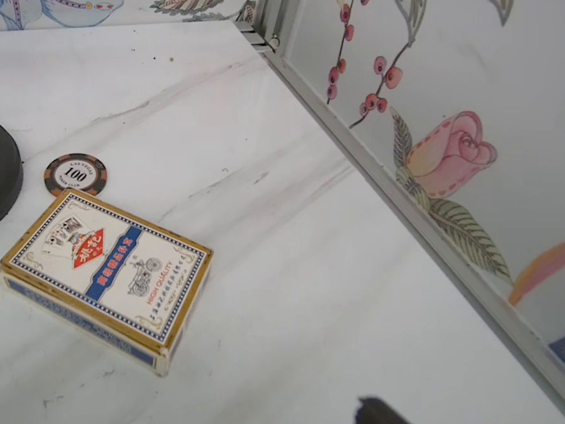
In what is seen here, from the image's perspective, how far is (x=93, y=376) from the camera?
0.563 feet

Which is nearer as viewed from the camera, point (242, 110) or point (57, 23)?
point (242, 110)

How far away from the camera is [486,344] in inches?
10.01

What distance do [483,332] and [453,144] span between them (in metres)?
0.156

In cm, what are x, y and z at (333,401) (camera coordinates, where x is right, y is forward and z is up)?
(1.9, 20.4, -7.5)

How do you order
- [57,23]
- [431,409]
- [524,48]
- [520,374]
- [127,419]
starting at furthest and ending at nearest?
[57,23] → [524,48] → [520,374] → [431,409] → [127,419]

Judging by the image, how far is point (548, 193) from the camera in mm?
334

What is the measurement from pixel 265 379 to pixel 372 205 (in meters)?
0.142

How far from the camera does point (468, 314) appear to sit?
26.5 cm

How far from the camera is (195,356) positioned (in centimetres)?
19.5

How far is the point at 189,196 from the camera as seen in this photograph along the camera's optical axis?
0.262m

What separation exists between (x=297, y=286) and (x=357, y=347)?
0.123 feet

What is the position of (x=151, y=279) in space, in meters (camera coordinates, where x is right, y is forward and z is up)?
(-0.060, 0.192, -0.029)

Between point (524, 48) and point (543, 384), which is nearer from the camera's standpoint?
point (543, 384)

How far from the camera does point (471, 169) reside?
366 mm

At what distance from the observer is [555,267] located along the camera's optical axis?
336mm

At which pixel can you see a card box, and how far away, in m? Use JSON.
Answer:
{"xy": [107, 277], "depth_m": 0.185}

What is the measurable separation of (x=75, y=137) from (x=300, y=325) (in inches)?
7.17
